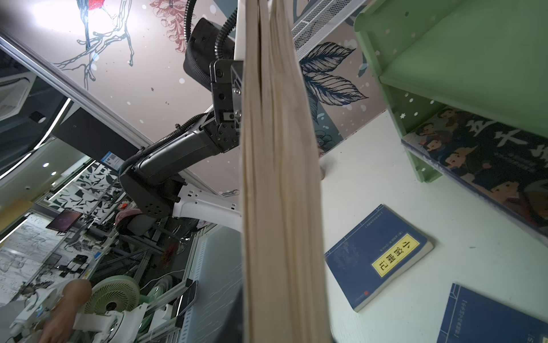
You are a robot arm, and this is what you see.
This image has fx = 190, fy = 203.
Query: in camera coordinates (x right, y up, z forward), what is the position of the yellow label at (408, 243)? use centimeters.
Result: [25.9, -13.5, 36.9]
